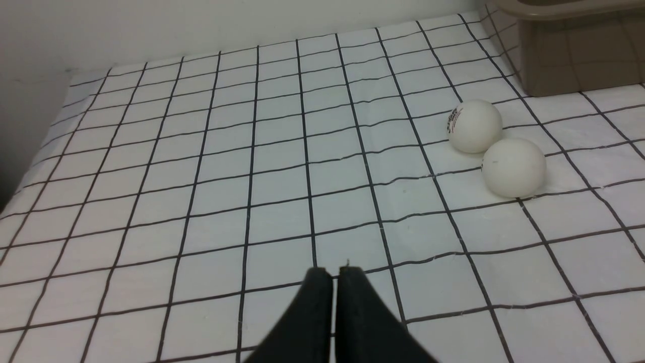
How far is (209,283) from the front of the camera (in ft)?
1.02

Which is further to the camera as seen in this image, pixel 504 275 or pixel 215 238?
pixel 215 238

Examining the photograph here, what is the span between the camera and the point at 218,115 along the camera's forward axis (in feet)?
1.52

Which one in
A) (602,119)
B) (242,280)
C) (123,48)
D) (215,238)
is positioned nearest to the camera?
(242,280)

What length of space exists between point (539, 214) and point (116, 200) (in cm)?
33.2

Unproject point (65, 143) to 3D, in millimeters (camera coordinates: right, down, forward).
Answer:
(-263, -44, 465)

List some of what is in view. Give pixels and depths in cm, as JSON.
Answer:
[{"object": "wall", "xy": [30, 100], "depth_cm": 60.7}]

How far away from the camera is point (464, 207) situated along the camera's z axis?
326 mm

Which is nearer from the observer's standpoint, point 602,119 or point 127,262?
point 127,262

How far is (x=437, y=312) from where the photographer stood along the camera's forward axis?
0.27 metres

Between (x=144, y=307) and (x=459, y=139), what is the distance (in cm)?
25.9

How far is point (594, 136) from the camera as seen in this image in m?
0.36

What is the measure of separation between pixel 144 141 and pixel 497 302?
1.143 feet

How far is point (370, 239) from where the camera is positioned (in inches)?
12.58

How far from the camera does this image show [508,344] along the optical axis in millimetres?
251

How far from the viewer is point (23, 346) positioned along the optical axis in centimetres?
29.2

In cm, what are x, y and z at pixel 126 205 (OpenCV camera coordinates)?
(-16.5, 1.5, 38.1)

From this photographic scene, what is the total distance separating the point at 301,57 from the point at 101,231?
29.3 cm
